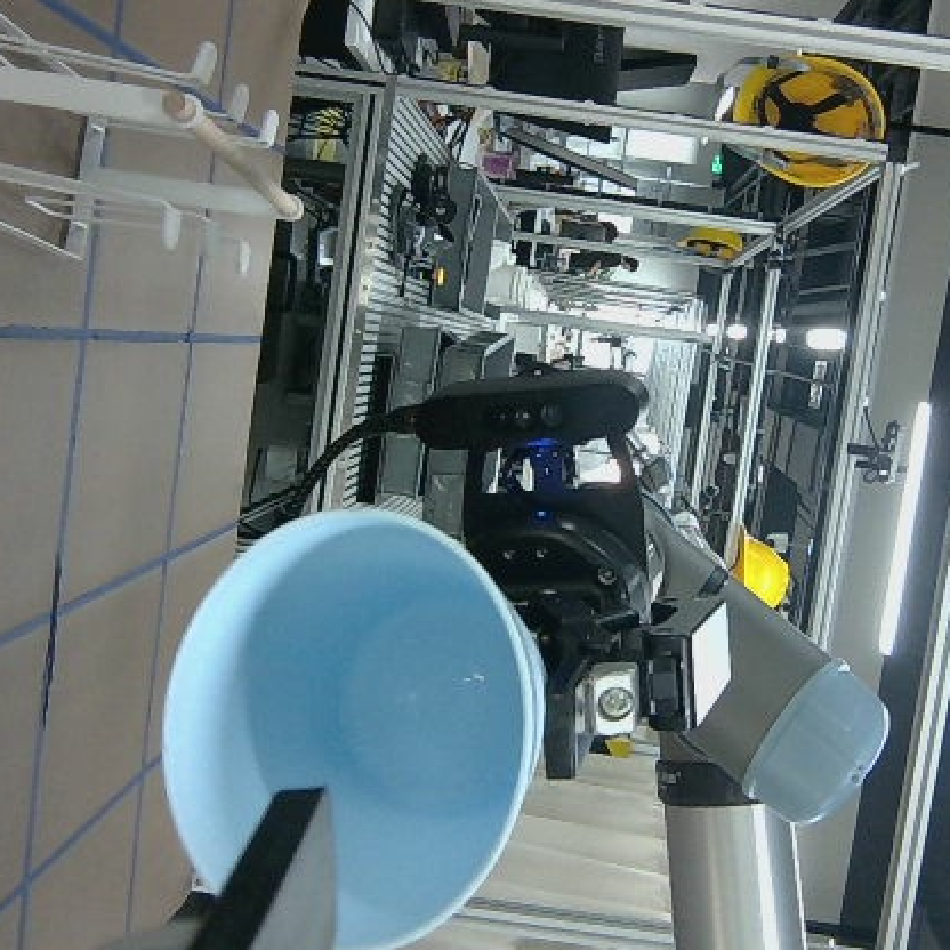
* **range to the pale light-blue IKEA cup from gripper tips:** 9.1cm
